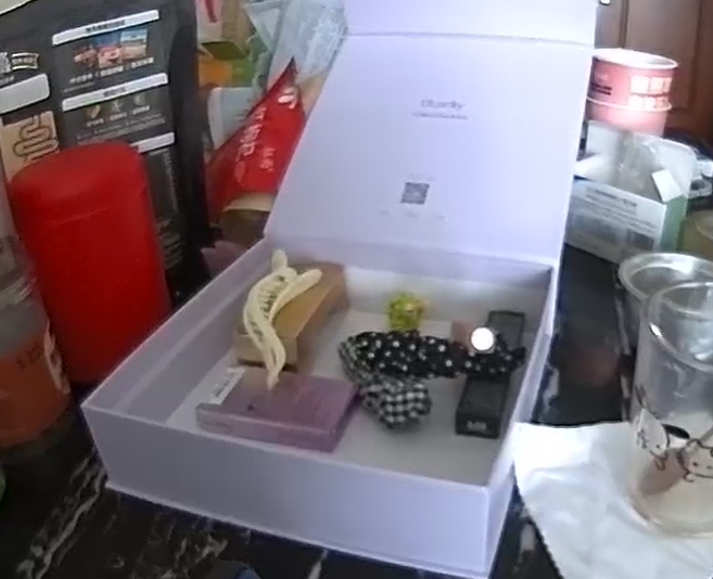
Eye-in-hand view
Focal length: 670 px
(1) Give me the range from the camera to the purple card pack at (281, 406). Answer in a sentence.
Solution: The purple card pack at (281, 406) appears at a camera distance of 15.2 inches.
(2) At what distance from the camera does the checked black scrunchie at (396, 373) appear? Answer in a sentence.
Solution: The camera is separated from the checked black scrunchie at (396, 373) by 15.3 inches.
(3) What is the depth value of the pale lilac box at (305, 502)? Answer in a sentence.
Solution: In camera coordinates, the pale lilac box at (305, 502) has a depth of 11.9 inches.
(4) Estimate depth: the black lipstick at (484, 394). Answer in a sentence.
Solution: The distance between the lens and the black lipstick at (484, 394) is 14.8 inches.
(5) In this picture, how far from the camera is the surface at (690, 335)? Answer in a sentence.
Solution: From the lens, the surface at (690, 335) is about 11.9 inches away.
